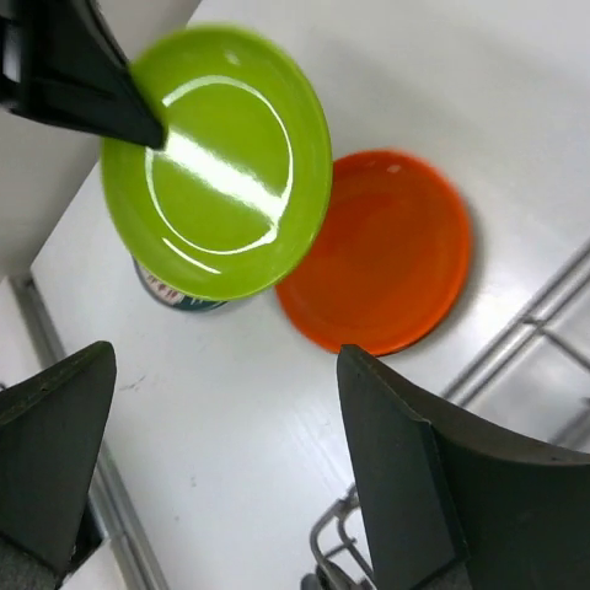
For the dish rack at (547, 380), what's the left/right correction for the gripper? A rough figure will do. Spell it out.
Nineteen centimetres right.
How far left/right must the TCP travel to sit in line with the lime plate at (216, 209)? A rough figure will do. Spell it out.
One centimetre left.
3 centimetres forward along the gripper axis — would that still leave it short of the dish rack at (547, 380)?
Yes.
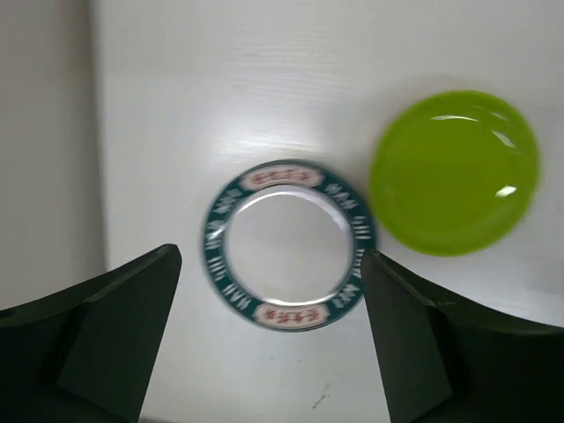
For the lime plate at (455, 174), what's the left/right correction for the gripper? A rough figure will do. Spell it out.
Seventeen centimetres right.
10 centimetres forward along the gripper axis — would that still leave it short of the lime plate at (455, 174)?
Yes.
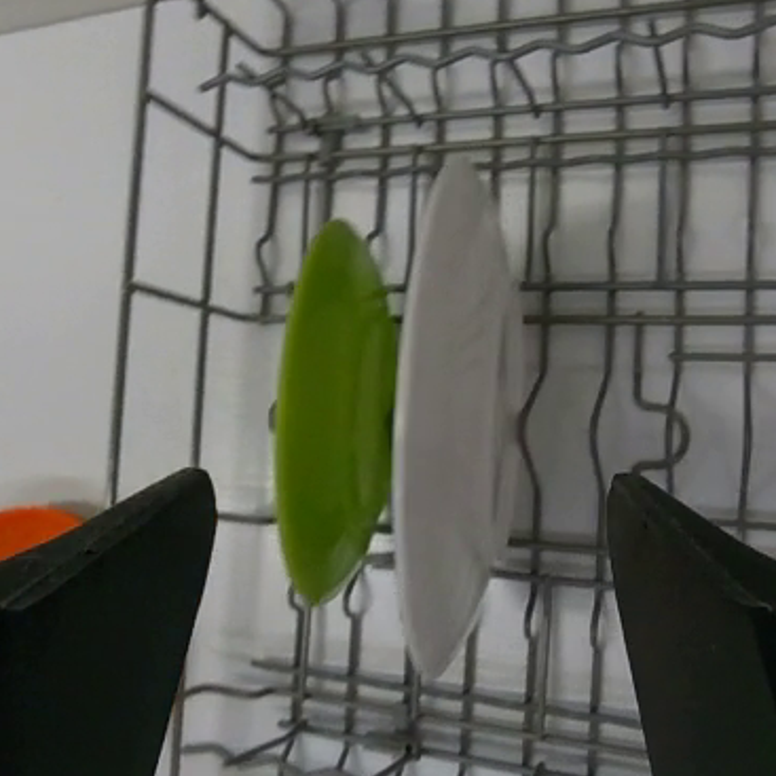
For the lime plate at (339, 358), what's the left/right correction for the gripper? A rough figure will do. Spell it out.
Three centimetres left.
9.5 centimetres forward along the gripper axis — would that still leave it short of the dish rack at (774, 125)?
Yes.
